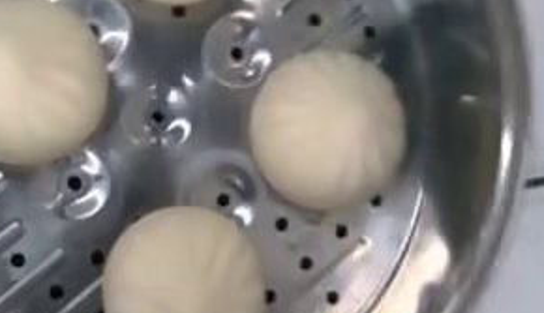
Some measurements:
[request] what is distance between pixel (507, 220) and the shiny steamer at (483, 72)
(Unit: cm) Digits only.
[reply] 6.4
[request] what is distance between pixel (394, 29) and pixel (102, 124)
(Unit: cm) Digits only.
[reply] 15.1
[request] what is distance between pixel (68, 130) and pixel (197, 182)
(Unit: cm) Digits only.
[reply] 7.2
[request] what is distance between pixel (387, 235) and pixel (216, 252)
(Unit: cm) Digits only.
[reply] 10.1
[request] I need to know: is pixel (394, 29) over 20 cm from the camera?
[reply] Yes.
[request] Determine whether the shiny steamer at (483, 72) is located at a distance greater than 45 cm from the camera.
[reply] No.
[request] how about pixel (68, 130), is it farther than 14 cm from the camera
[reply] Yes.
